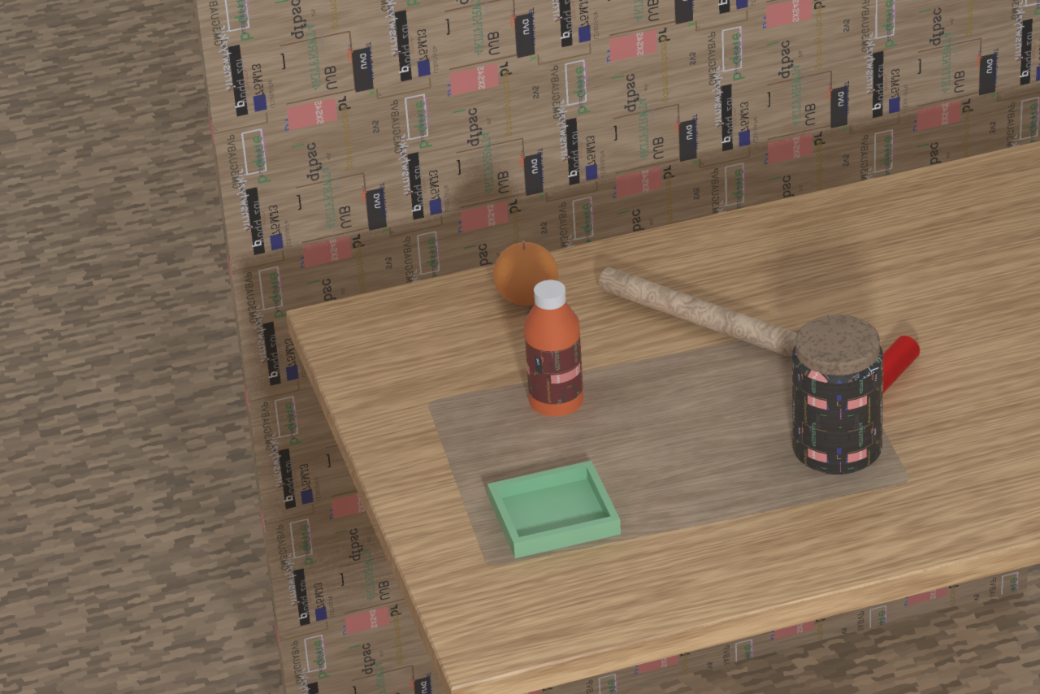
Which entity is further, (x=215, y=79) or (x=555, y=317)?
(x=215, y=79)

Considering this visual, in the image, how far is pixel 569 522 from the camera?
320.3 cm

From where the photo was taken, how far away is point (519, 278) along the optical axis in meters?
3.443

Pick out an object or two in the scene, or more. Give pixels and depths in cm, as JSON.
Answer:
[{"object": "bottle", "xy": [553, 353], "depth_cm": 328.9}]

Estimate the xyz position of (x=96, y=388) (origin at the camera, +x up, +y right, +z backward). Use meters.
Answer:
(-0.059, -0.601, -4.866)

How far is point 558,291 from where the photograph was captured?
3.273 meters

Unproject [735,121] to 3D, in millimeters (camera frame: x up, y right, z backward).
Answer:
(253, 242, -3852)

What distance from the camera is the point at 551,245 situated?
3.874 m

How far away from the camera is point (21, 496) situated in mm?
4684

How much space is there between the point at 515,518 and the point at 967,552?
420 millimetres

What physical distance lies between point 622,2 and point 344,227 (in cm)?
39.4

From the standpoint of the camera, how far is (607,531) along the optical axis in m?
3.184

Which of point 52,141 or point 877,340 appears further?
point 52,141

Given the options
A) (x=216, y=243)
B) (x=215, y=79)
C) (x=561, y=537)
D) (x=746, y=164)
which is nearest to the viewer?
(x=561, y=537)

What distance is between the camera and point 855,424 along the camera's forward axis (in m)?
3.201

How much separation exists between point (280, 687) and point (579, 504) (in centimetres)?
121.6

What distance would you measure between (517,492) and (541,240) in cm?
67.9

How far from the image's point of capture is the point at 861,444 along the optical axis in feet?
10.560
